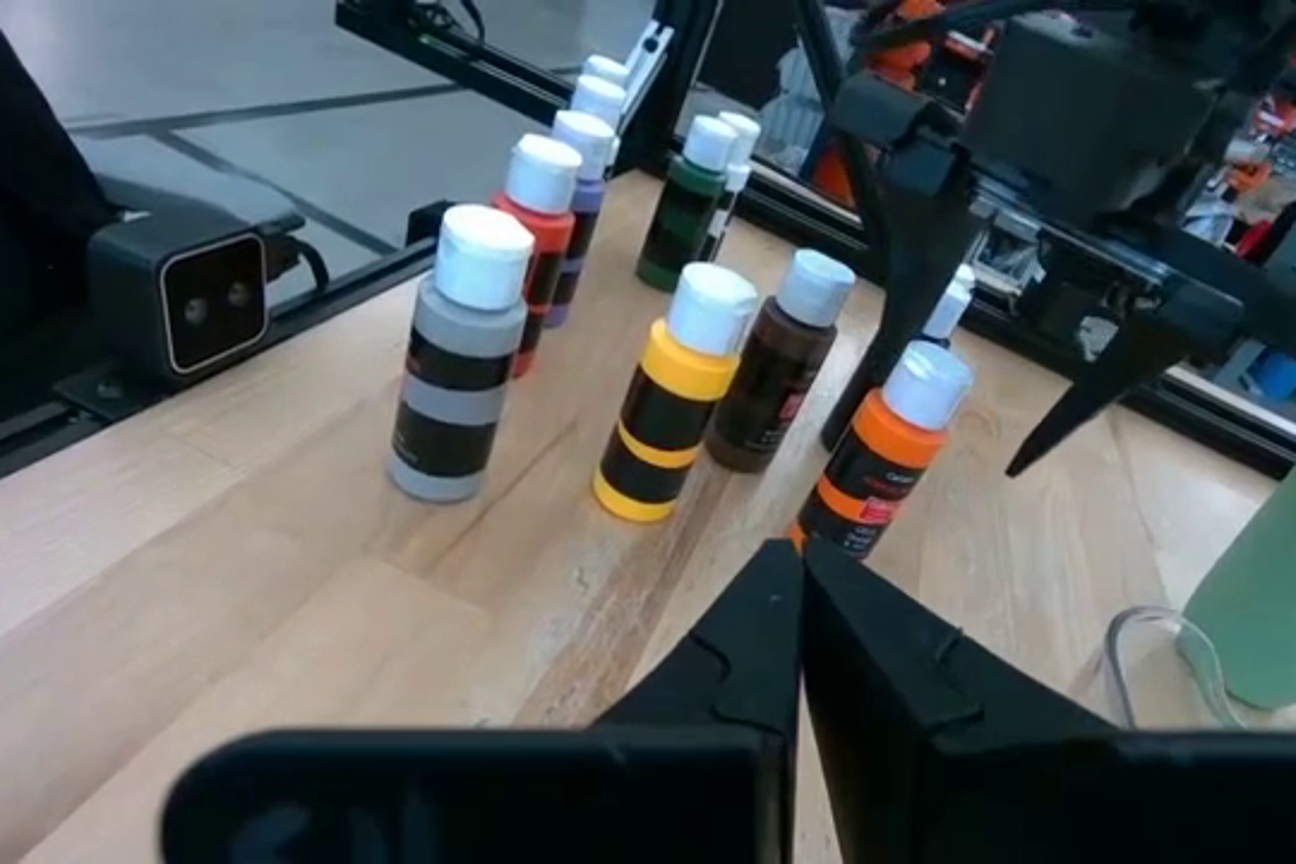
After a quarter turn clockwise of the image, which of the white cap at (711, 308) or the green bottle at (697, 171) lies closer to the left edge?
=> The white cap
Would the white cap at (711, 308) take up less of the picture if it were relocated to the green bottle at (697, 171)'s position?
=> Yes
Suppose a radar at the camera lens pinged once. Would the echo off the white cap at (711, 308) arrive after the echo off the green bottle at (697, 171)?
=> No
